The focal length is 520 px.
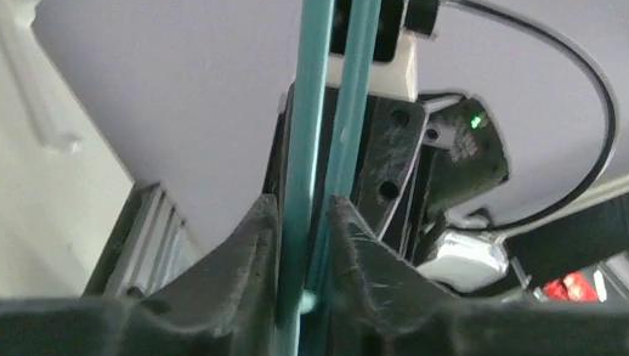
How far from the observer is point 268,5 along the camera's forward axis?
68.2 cm

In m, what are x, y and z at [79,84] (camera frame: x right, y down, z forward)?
(-0.328, -0.131, 0.714)

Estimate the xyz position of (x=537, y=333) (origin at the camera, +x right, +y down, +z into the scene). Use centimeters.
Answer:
(1.4, 1.0, 3.4)

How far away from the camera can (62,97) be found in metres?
0.635

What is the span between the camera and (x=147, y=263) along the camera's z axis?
0.687 meters

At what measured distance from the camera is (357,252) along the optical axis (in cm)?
9.9

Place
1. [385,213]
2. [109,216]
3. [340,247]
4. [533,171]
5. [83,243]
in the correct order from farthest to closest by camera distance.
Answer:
[533,171] → [109,216] → [83,243] → [385,213] → [340,247]

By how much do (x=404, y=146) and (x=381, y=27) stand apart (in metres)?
0.055

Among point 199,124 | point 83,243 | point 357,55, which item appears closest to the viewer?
point 357,55

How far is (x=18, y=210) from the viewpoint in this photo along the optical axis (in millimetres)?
495

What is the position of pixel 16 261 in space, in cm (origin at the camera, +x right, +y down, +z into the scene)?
(-26.8, 7.5, 46.9)

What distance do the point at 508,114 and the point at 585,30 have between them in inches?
6.31

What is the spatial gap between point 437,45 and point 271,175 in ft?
1.868

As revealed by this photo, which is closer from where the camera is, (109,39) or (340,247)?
(340,247)

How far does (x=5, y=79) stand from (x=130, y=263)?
0.256m

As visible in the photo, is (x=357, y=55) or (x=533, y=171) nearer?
(x=357, y=55)

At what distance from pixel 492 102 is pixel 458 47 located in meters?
0.108

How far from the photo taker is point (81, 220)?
586 millimetres

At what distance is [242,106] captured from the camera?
0.752 metres

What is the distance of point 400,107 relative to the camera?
21.7cm

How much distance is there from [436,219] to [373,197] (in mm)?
118

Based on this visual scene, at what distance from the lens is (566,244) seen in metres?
0.982

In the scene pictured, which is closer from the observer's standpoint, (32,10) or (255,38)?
(32,10)
